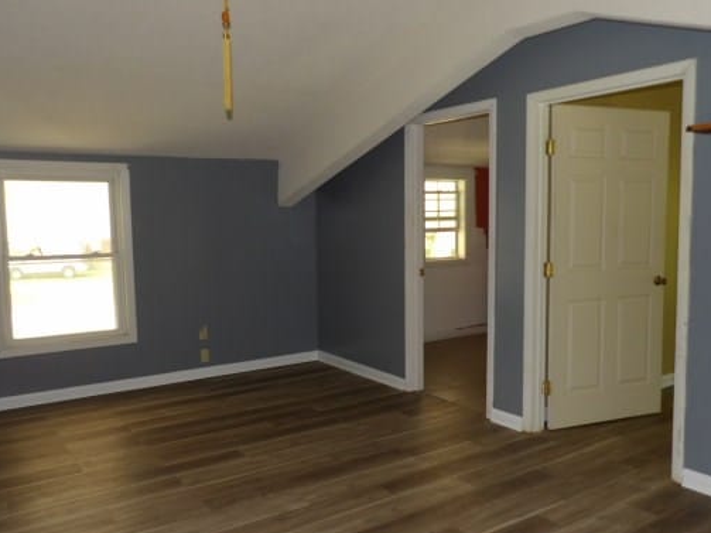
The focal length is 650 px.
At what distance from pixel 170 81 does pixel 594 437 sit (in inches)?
131

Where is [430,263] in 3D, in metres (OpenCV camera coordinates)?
(0.80, -0.03, 6.99)

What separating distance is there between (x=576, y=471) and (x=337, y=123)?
280 centimetres

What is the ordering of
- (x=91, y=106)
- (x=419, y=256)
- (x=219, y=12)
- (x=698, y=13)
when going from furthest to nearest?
1. (x=419, y=256)
2. (x=91, y=106)
3. (x=219, y=12)
4. (x=698, y=13)

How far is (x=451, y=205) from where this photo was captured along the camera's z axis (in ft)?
24.0

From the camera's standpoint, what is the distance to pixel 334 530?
2801 mm

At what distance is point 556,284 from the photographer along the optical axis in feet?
12.8

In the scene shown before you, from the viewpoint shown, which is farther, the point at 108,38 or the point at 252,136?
the point at 252,136

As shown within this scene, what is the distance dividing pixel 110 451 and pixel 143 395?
1.22 m

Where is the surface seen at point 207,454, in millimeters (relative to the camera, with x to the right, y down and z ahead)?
(-853, 1081, 3735)

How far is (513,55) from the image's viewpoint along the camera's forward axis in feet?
12.8

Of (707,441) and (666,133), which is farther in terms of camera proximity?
(666,133)

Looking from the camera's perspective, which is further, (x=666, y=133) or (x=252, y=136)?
(x=252, y=136)

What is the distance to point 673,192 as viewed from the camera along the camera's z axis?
481 centimetres

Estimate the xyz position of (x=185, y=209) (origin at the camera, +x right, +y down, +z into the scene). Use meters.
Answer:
(-1.38, -0.46, 5.33)

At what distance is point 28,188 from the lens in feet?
15.7

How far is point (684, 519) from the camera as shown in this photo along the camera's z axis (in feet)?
9.31

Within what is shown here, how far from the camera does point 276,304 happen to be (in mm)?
5851

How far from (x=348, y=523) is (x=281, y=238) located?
3344mm

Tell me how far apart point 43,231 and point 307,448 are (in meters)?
2.63

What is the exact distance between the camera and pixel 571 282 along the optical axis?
3926 mm

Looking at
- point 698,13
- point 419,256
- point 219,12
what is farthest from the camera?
point 419,256

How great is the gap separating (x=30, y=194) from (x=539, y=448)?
12.9ft
